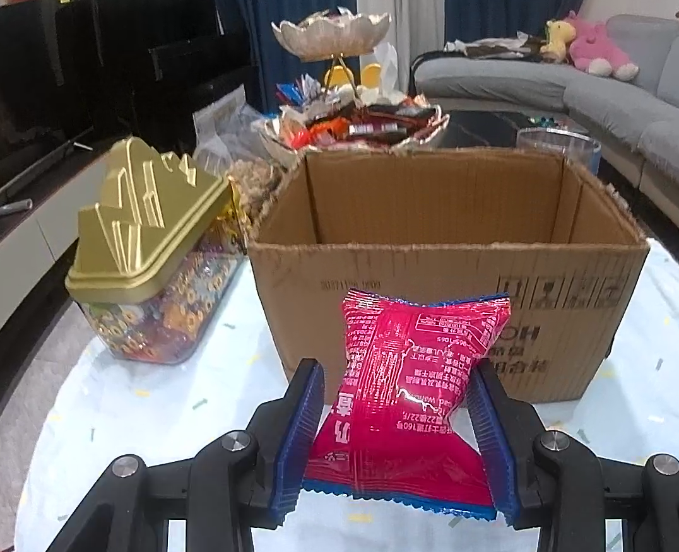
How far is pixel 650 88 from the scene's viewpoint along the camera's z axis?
141.1 cm

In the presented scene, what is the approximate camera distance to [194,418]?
0.298 m

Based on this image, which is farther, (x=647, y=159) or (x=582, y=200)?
(x=647, y=159)

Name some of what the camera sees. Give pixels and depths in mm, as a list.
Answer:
- gold-lidded candy jar (153,251): 315 mm
- red snack packet (408,402): 91 mm
- open cardboard box (449,282): 200 mm
- tiered snack bowl (348,125): 514 mm

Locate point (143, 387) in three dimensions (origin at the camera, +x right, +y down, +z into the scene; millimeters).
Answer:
(-191, 105, 328)

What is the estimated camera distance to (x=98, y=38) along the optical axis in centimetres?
125.8

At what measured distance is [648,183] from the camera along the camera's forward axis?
0.987 m

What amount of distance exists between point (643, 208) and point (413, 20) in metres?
1.918

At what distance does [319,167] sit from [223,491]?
294mm

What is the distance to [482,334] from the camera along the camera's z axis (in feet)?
0.350

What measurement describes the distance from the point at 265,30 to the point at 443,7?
1.205m

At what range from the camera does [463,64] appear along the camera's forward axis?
1680mm

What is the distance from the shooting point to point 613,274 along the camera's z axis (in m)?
0.178

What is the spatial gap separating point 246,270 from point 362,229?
0.575 ft

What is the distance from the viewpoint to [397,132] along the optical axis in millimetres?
485

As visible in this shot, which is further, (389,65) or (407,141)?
(389,65)

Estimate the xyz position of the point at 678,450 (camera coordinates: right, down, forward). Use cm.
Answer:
(25.6, 14.1, 19.1)

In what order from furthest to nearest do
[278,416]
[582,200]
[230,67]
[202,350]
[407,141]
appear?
1. [230,67]
2. [407,141]
3. [202,350]
4. [582,200]
5. [278,416]
